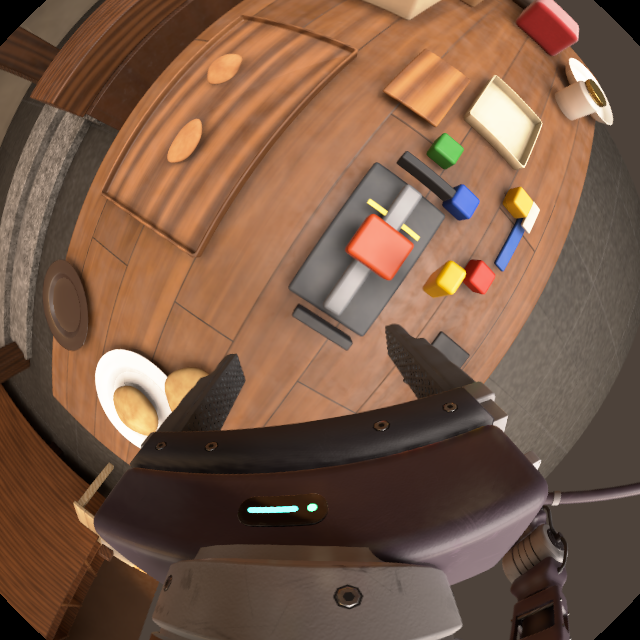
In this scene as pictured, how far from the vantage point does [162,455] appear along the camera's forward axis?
0.201 ft

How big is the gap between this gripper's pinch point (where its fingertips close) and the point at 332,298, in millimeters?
175

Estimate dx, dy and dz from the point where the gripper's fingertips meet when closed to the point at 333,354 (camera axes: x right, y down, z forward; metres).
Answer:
(0.028, 0.032, 0.240)

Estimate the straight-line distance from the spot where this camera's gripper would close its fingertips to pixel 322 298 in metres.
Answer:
0.197

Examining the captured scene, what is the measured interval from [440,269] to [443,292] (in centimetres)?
2.2

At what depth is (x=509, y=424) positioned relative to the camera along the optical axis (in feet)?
4.740

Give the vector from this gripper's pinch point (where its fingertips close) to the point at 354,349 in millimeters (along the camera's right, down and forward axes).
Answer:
(63, 24, 238)

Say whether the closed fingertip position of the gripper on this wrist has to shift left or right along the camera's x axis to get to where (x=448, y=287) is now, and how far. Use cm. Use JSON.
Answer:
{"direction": "right", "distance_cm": 11.8}

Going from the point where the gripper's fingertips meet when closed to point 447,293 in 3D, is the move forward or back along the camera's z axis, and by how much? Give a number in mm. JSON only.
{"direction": "forward", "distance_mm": 23}

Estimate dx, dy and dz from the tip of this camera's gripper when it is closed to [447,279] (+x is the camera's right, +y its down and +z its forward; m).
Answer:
(0.118, -0.061, 0.018)

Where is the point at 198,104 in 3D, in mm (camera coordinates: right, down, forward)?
(-216, -384, 299)

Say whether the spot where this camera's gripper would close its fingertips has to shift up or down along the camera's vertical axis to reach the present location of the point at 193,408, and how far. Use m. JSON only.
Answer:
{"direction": "down", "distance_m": 0.018}

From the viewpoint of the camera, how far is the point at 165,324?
1.330 feet

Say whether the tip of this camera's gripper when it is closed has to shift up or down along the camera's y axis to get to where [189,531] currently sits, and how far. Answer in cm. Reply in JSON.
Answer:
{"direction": "down", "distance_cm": 1.9}

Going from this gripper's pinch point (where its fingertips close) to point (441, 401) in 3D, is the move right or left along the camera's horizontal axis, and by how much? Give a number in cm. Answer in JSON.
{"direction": "right", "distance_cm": 4.1}

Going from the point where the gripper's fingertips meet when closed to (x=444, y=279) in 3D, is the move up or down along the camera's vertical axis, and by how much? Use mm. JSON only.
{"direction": "up", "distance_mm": 61}

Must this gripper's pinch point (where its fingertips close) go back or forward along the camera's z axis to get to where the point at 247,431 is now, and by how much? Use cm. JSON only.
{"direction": "back", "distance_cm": 11.3}

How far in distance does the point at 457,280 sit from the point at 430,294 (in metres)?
0.082

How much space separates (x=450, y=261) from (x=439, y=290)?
31 mm

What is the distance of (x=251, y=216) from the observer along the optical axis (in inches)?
14.34
